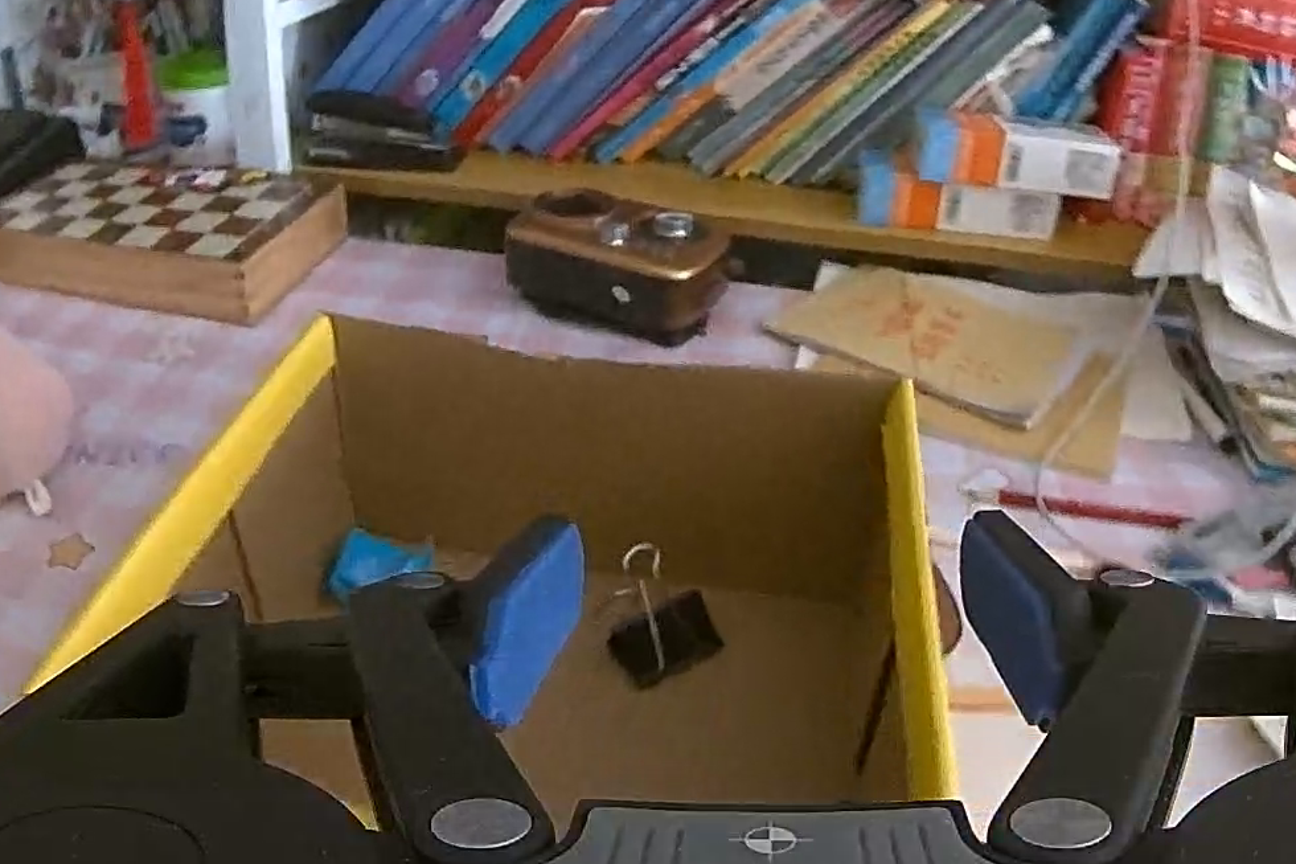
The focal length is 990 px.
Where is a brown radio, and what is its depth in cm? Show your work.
Position in the image: (620, 263)
Endpoints: (505, 235), (721, 292)
Size in pixels = sqrt((721 - 505)^2 + (292 - 235)^2) = 223 px
Physical size: about 14.2 cm
Depth = focal length * physical size / size in pixels = 990 * 14.2 / 223 = 63.0 cm
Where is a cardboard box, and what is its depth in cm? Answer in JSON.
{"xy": [627, 429], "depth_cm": 38.4}
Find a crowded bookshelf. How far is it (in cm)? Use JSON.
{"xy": [720, 45], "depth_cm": 71.5}
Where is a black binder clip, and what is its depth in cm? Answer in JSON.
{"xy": [663, 634], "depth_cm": 37.9}
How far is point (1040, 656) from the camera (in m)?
0.10
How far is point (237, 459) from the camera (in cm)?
30.2
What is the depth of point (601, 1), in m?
0.71
